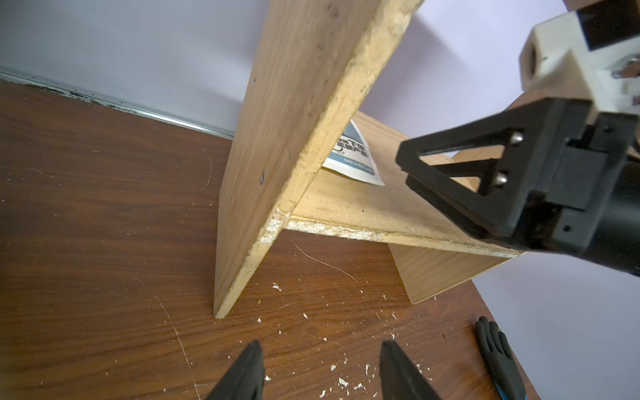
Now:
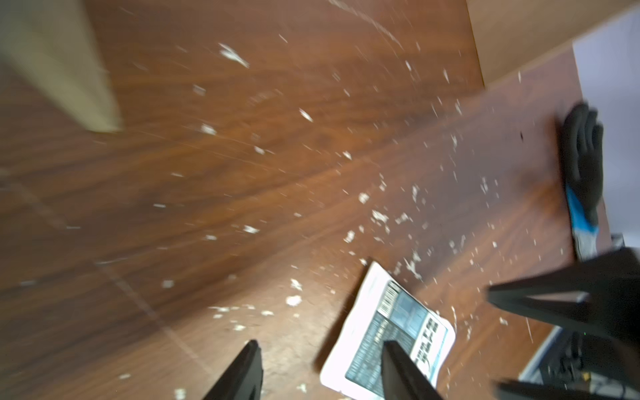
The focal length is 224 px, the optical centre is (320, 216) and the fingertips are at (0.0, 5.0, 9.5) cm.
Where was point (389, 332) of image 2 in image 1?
out of view
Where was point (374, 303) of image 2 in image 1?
out of view
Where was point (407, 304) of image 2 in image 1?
out of view
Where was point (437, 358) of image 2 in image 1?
out of view
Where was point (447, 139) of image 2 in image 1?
[387, 334]
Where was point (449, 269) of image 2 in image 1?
out of view
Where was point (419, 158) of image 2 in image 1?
[369, 345]
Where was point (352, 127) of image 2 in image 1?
[329, 323]
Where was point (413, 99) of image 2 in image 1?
[364, 309]
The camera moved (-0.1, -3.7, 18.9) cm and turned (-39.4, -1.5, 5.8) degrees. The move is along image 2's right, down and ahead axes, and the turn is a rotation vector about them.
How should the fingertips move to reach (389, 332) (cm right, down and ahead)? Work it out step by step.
Match in image 1: out of view, so can't triangulate
Depth ≈ 18.9 cm
Right of the camera ≈ 5.8 cm
Down from the camera ≈ 9.0 cm
From the fingertips = (right, down, depth) - fingertips = (5.8, 9.0, 18.9) - (0.0, 5.0, 9.5) = (5.8, 4.0, 9.4) cm
Would the fingertips close on that exact spot? no
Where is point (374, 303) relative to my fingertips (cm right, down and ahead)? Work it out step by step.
Match in image 1: out of view, so can't triangulate
Depth ≈ 18.6 cm
Right of the camera ≈ 4.5 cm
Down from the camera ≈ 6.7 cm
From the fingertips = (right, down, depth) - fingertips = (4.5, 6.7, 18.6) - (0.0, 5.0, 9.5) = (4.5, 1.7, 9.1) cm
Would the fingertips close on that exact spot? no
